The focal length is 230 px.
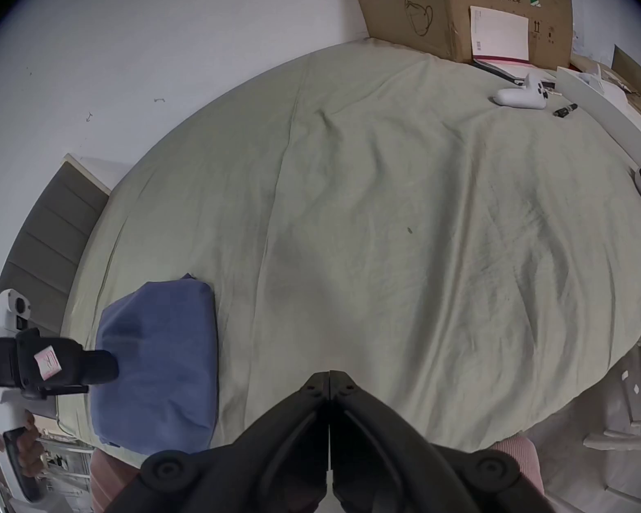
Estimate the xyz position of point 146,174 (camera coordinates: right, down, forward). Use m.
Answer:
(-0.566, -0.281, 0.596)

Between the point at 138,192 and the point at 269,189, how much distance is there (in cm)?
54.8

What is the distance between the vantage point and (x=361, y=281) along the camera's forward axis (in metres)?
0.176

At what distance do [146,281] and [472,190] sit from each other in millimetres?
430

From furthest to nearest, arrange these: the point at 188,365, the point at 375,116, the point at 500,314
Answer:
the point at 375,116 → the point at 188,365 → the point at 500,314

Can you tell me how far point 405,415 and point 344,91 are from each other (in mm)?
475

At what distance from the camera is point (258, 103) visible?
48.7 centimetres

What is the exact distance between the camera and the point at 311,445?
63mm

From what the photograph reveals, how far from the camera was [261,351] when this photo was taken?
0.174 metres

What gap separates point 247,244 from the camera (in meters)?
0.238

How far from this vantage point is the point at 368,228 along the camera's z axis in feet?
0.647

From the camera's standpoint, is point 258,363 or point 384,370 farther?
point 258,363

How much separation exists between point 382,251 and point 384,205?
4.9cm

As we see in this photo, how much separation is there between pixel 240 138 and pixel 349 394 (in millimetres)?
455

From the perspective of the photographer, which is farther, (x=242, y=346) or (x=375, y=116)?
(x=375, y=116)

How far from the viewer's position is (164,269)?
0.281 m

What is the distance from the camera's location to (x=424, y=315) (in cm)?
14.6

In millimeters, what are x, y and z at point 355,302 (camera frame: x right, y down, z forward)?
(26, 34, 169)

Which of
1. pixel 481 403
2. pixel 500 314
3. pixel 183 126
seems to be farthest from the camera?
pixel 183 126

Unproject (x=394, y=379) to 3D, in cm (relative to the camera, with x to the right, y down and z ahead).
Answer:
(4.8, 7.9, 13.3)

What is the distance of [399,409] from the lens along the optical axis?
0.120m

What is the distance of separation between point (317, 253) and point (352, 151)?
0.456 feet

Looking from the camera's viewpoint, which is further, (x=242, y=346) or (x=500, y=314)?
(x=242, y=346)
